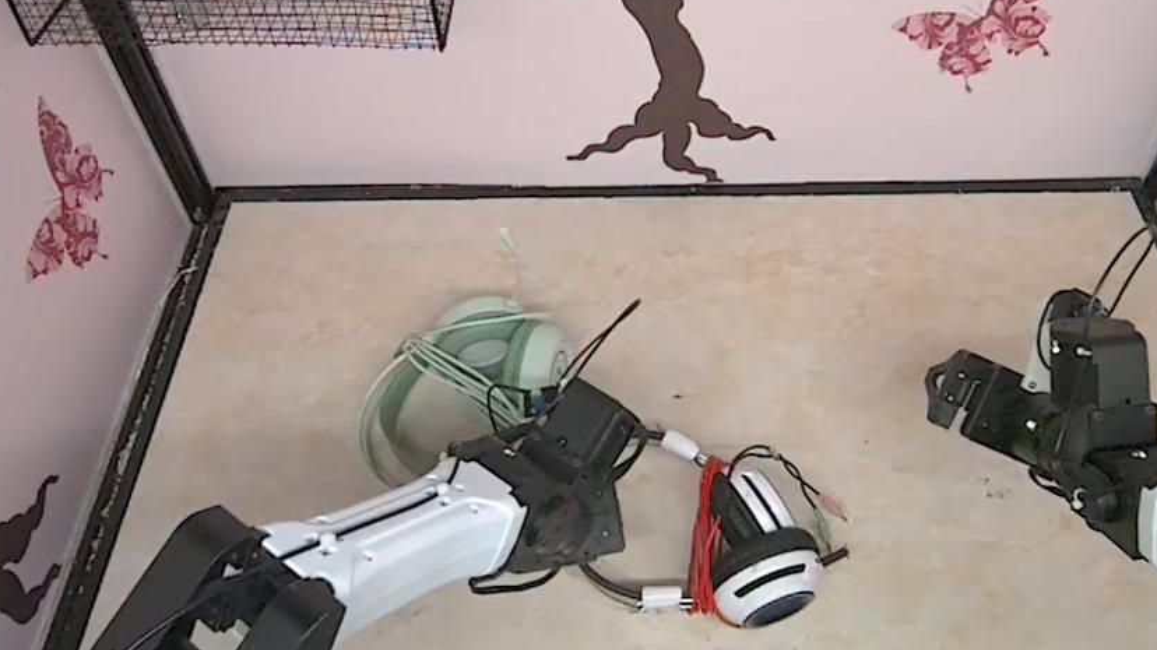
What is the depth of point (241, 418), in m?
1.030
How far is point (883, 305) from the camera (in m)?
1.130
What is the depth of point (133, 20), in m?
1.052
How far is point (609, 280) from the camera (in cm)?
115.5
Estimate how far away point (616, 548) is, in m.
0.824
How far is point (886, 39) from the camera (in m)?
1.138
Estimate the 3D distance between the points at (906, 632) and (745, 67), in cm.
62.9
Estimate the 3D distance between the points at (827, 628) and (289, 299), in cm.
66.9
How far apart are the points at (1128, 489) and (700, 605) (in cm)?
36.9
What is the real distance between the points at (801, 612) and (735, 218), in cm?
49.6
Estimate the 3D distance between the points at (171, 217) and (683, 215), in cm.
62.6
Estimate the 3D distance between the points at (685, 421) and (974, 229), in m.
0.434
